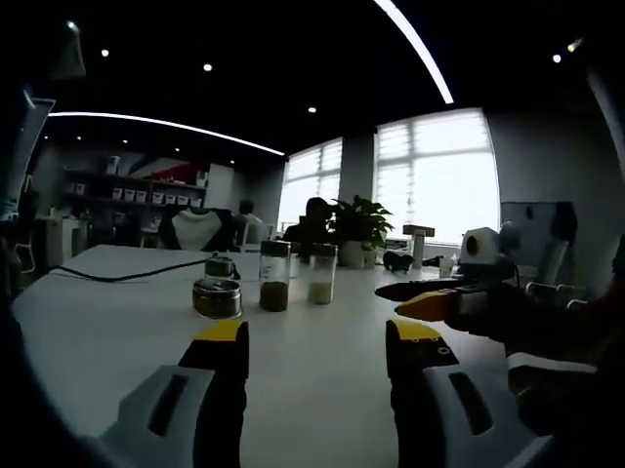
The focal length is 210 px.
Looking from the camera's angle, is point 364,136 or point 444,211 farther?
point 364,136

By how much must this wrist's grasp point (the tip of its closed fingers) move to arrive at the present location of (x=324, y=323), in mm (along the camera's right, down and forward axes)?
(11, 92, 180)

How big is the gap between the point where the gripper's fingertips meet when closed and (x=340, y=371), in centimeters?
10.8

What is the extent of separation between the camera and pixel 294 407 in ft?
0.388

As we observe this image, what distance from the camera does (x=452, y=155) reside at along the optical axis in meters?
1.992

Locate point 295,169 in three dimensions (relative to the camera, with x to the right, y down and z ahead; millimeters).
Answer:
(-515, -1362, 4212)

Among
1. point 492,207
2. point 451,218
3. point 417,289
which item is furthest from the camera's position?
point 451,218

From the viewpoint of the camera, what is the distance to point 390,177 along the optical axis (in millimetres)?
2638

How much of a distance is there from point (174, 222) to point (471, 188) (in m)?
2.723

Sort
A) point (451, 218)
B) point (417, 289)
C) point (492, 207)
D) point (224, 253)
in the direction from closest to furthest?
1. point (417, 289)
2. point (224, 253)
3. point (492, 207)
4. point (451, 218)

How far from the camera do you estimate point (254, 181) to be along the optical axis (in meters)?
5.348

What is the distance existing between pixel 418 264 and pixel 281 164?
4139 mm

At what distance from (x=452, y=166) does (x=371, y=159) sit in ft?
3.931

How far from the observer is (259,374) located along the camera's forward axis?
6.13 inches

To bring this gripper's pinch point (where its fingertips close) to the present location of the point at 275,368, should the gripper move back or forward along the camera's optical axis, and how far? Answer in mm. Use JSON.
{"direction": "forward", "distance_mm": 47}

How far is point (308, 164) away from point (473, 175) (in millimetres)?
2988

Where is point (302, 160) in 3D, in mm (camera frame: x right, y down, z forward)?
(-361, -1512, 4078)

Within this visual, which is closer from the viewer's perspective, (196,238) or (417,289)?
(417,289)

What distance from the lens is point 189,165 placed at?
13.682 feet

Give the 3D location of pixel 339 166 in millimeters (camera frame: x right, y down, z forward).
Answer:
(330, -1124, 3316)

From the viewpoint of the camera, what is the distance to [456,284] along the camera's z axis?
21.6 centimetres

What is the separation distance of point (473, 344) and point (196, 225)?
1268mm

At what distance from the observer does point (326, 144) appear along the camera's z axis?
11.727ft

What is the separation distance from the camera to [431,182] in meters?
2.207

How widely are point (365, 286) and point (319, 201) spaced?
1277 mm

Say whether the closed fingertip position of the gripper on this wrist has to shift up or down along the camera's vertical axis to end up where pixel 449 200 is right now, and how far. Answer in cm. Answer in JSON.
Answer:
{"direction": "up", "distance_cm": 43.1}

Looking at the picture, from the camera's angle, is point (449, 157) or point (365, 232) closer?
point (365, 232)
